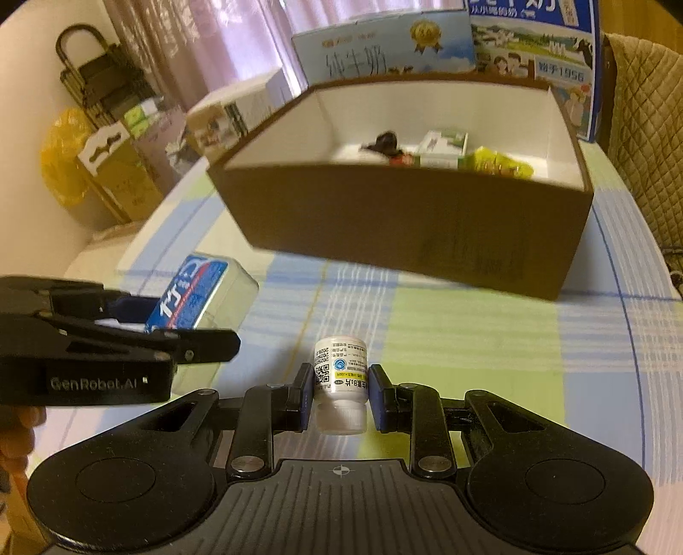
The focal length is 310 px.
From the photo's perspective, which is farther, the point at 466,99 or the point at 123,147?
the point at 123,147

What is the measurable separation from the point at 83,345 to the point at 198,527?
92 mm

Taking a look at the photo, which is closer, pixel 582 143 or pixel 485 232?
pixel 485 232

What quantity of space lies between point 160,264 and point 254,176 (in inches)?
10.22

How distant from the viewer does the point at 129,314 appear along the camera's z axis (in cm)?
17.3

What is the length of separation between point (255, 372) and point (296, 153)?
0.988ft

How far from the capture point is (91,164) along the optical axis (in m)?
1.031

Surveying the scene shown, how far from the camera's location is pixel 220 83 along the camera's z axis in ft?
4.345

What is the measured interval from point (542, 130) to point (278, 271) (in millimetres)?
379

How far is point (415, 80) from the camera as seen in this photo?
0.342 meters

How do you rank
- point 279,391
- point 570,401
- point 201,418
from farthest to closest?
1. point 570,401
2. point 279,391
3. point 201,418

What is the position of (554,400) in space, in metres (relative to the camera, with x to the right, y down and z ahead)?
(0.155, 0.076, 0.186)

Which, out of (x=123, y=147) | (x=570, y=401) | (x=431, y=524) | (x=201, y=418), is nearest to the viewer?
(x=431, y=524)

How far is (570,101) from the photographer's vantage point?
1.065ft

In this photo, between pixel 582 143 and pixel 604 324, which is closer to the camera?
pixel 604 324

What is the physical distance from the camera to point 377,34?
1.155ft

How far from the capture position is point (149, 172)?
992mm

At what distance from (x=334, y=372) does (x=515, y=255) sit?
0.558 ft

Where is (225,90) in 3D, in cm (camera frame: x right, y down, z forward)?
(-23.2, -41.1, 51.4)

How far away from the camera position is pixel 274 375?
0.873ft

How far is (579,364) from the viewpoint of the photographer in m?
0.194

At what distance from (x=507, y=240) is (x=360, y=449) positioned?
184 millimetres

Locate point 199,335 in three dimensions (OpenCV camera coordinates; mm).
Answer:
(-70, 20, 148)
